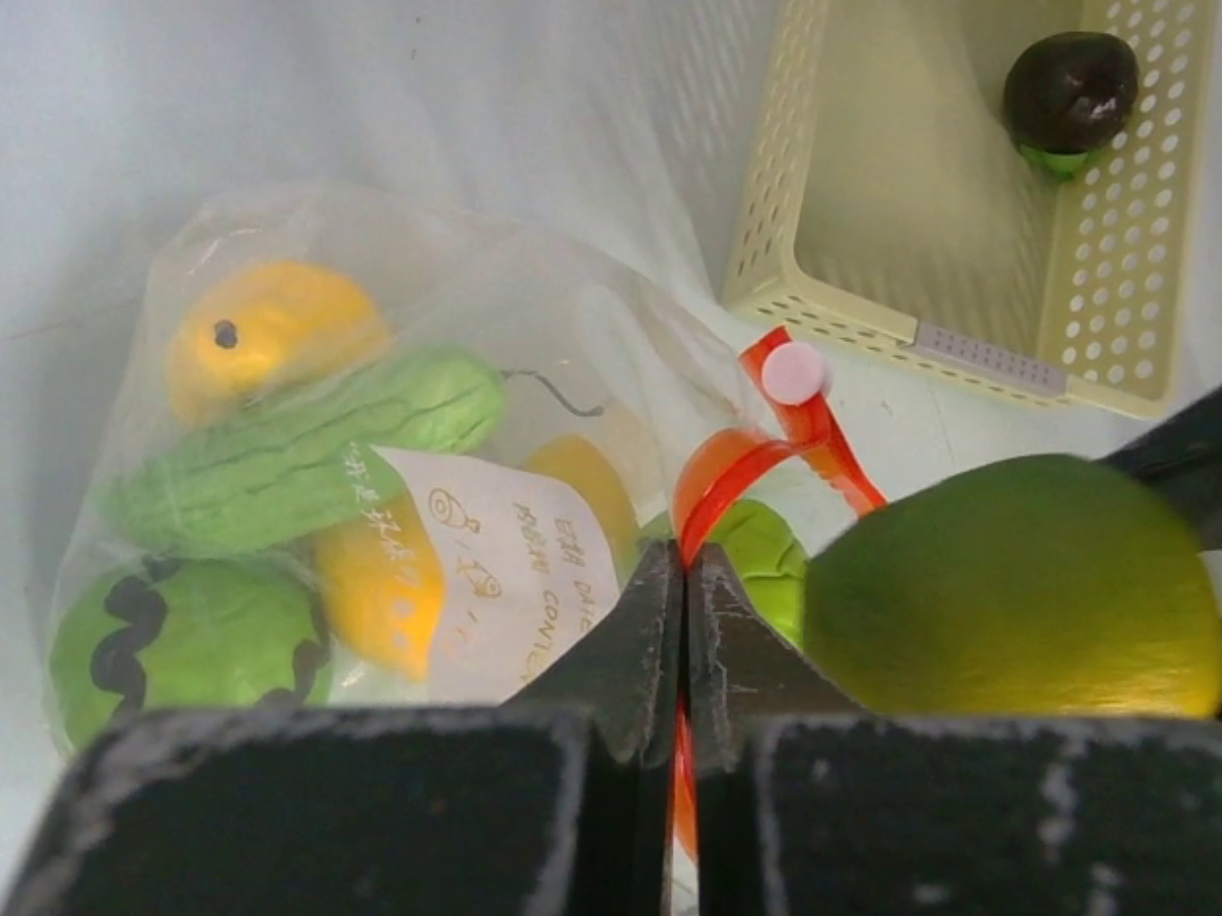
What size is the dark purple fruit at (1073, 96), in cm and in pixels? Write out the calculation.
Actual size ≈ 6.4 cm
Endpoints: (1026, 49), (1114, 137)
Apparent size = √((1114 - 1026)² + (137 - 49)²) = 124 px
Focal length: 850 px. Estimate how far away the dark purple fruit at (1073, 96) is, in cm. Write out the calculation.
Depth = focal length · actual size / apparent size = 850 · 6.4 / 124 = 43.9 cm
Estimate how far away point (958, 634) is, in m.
0.14
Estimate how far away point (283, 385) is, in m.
0.27
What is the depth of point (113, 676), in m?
0.24
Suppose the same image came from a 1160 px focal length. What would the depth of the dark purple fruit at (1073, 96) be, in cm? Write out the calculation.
Depth = focal length · actual size / apparent size = 1160 · 6.4 / 124 = 59.9 cm
